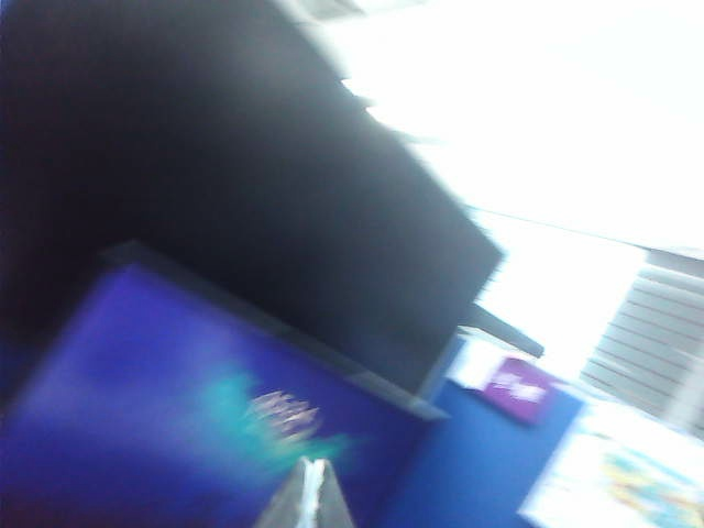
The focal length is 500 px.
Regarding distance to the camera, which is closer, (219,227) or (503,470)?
(219,227)

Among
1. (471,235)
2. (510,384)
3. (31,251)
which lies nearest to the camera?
(31,251)

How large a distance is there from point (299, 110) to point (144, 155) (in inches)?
5.85

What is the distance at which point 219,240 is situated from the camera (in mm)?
472

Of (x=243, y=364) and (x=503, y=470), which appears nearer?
(x=243, y=364)

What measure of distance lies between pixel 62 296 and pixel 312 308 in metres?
0.242

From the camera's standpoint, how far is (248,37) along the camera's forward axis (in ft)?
1.425

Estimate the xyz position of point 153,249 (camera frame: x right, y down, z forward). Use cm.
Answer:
(-18.3, -1.4, 44.1)

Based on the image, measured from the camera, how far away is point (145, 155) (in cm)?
41.3

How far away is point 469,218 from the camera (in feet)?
2.163

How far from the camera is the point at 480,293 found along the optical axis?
718 mm

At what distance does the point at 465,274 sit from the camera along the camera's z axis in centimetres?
68.9

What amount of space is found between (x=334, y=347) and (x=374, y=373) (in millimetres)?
82

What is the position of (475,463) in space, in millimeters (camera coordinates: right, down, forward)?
(192, 333, 841)

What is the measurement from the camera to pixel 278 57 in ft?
1.491

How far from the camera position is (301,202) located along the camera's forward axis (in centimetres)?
51.0

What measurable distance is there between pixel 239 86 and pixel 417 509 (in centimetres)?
74.8
